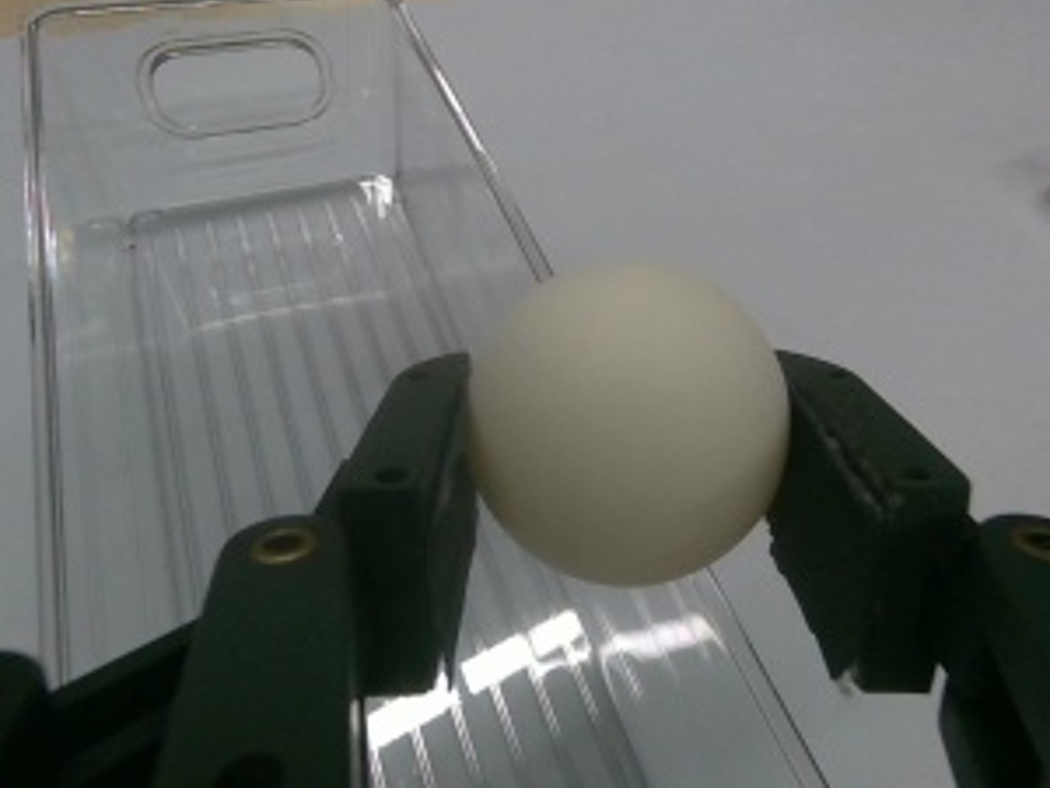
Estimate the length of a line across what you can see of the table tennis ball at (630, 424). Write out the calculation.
Actual size ≈ 3.3 cm
Endpoints: (630, 264), (630, 583)
Apparent size = 583 - 264 = 319 px
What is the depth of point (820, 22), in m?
0.392
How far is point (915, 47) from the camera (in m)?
0.390
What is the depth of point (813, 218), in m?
0.297
